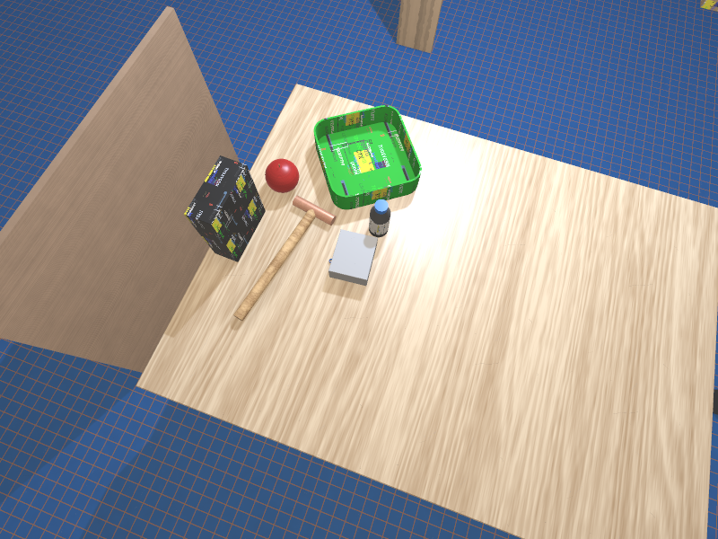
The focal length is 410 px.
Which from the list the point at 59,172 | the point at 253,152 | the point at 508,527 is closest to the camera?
the point at 508,527

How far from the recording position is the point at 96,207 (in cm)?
105.2

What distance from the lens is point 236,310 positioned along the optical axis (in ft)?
2.990

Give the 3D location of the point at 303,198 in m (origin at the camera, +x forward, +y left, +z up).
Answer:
(1.010, 0.135, 0.173)

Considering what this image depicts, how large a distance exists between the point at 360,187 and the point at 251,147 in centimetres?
110.7

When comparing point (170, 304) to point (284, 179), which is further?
point (170, 304)

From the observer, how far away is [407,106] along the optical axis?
2.055m

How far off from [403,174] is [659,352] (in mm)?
714

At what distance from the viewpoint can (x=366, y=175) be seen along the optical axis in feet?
3.470

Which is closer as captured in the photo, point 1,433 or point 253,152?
point 1,433

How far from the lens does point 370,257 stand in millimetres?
935

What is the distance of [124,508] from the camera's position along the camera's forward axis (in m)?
1.422

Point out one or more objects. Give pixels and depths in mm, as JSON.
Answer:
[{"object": "box", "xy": [353, 257], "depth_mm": 934}, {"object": "bottle", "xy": [380, 218], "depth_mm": 919}, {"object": "hammer", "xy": [284, 251], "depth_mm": 956}]

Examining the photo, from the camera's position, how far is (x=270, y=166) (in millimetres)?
983

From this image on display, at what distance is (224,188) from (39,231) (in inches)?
18.20

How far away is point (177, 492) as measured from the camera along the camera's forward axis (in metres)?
1.441

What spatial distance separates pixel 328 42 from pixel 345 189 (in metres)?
1.538

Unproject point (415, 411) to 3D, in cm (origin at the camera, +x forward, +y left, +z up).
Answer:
(86.0, -11.9, -29.8)
